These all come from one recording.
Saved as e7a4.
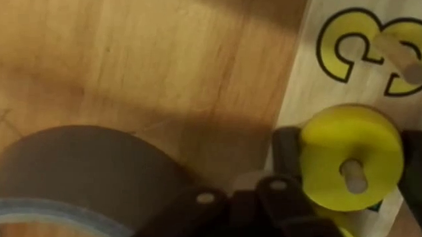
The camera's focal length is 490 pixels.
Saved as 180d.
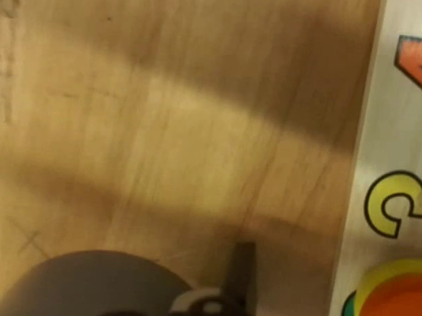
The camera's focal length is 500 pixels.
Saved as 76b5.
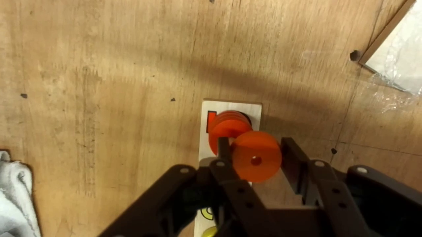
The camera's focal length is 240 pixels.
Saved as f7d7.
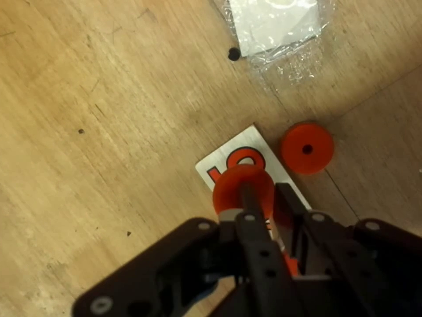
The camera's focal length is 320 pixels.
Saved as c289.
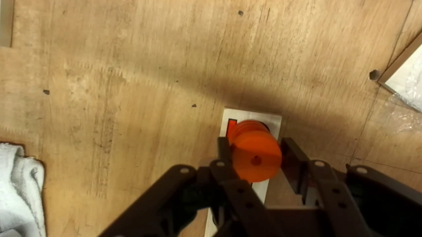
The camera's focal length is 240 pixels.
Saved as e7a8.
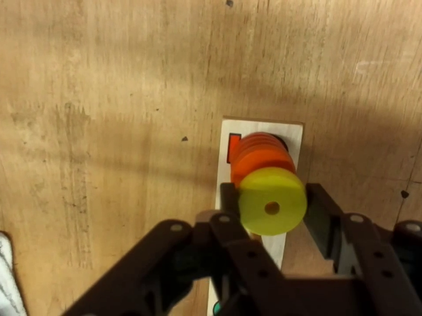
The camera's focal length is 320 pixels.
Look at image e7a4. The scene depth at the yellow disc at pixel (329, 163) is 0.17 metres.
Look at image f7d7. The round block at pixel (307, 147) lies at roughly 0.23 metres from the camera.
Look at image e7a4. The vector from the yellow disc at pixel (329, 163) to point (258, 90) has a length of 0.04 metres.
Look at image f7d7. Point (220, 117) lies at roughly 0.24 metres from the camera.
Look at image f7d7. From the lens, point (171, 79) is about 0.24 metres away.
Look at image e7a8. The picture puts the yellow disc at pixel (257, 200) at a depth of 0.16 metres.
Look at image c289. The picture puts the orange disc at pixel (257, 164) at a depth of 0.16 metres.
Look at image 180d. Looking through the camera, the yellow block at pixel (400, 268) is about 0.16 metres away.
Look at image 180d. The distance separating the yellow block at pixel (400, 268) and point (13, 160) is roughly 0.14 metres.
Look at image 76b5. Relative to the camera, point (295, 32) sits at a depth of 0.21 metres.
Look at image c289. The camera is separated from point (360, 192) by 0.11 metres.
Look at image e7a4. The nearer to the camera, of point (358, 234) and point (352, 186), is point (352, 186).
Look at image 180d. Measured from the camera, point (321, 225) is 0.18 metres away.
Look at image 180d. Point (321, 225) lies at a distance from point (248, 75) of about 0.06 metres.
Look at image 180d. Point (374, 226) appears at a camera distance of 0.17 metres.
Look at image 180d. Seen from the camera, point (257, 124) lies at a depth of 0.17 metres.
